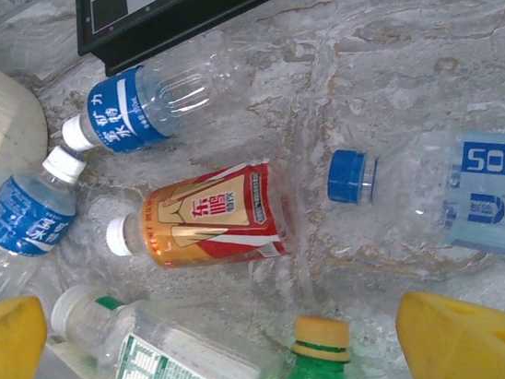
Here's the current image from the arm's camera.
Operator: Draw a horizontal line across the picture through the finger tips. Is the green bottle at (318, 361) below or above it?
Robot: below
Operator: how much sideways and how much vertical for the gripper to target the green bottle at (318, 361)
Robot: right by 5.3 centimetres, down by 10.0 centimetres
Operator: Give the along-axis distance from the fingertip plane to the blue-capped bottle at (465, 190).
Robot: around 8.1 centimetres
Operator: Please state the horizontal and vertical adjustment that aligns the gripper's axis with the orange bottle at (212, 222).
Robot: left by 0.4 centimetres, down by 4.6 centimetres
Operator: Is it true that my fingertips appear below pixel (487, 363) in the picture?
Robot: no
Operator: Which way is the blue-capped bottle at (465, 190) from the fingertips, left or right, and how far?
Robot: right by 11.8 centimetres
